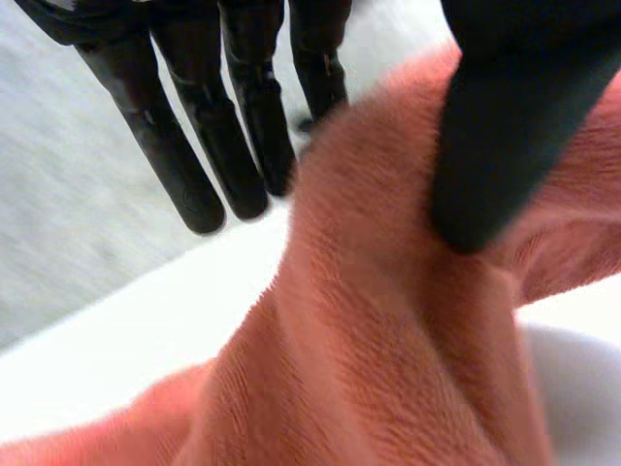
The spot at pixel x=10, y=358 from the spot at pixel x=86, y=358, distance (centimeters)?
18.3 cm.

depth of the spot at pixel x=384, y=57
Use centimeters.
142.8 cm.

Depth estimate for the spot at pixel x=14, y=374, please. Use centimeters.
41.8 cm.

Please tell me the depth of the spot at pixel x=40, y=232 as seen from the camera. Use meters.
0.571 m.

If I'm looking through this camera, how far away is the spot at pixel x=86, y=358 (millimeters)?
388 mm.

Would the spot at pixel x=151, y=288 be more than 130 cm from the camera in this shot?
No.

